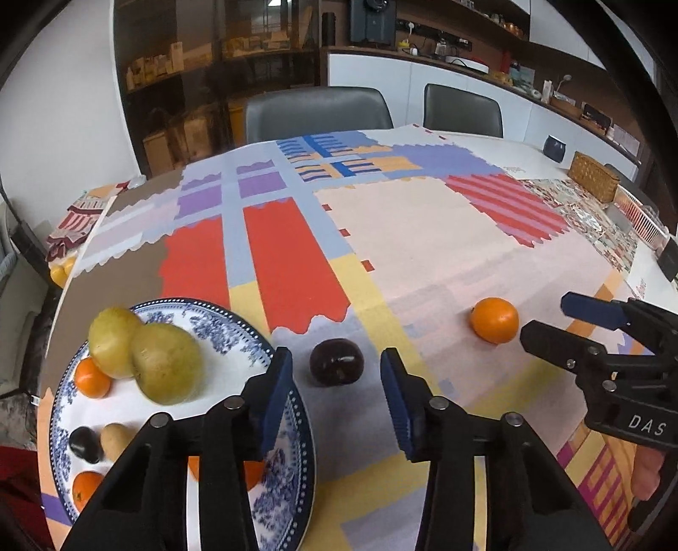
Reading the photo right to left like a line of Arabic text, do you come to the blue-and-white patterned plate seen at column 236, row 352 before or after the photo's centre? after
Turned upside down by a half turn, would the image show the blue-and-white patterned plate seen at column 236, row 352 in its right half? yes
